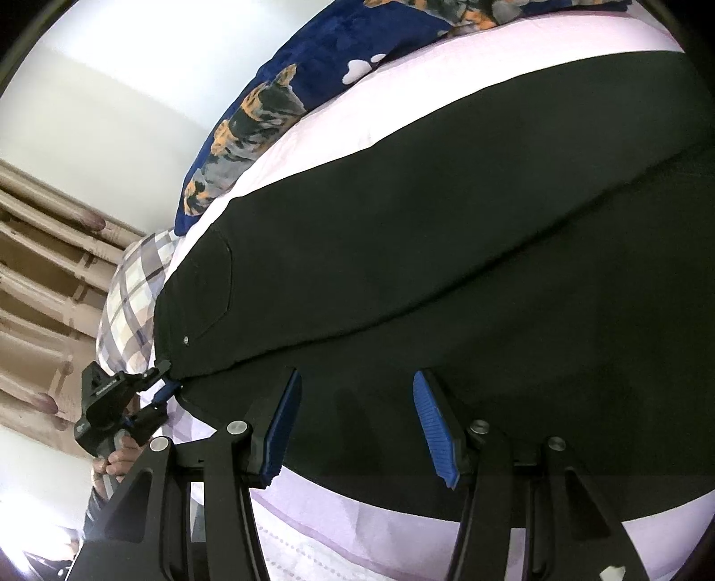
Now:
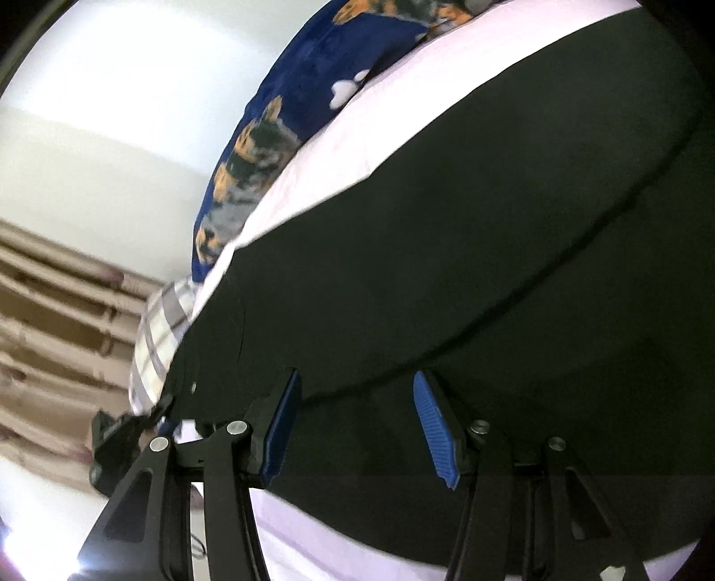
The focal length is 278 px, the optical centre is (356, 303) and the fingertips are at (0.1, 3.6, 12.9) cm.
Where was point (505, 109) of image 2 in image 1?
[505, 112]
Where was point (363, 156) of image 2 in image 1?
[366, 130]
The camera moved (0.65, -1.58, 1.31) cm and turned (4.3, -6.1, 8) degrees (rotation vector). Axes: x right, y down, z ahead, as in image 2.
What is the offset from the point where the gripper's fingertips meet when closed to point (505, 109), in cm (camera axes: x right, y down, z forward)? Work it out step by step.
Same point in image 1: (505, 112)
Lens distortion: too large to triangulate
Estimated depth ≈ 11.5 cm
Right of the camera ≈ 8.7 cm
Down from the camera ≈ -11.4 cm
Offset = (right, down, depth) - fingertips = (8.7, -11.4, 11.5) - (0.1, 3.6, 12.9) = (8.6, -15.0, -1.4) cm
If I closed now, would that point be between the fingertips? no
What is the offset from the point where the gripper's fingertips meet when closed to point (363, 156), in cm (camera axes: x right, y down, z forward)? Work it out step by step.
Same point in image 1: (366, 130)
Lens distortion: too large to triangulate
Estimated depth ≈ 22.6 cm
Right of the camera ≈ 0.6 cm
Down from the camera ≈ -13.3 cm
Offset = (right, down, depth) - fingertips = (0.6, -13.3, 22.6) - (0.1, 3.6, 12.9) = (0.5, -16.9, 9.7) cm
If I closed now, would that point be between the fingertips? no
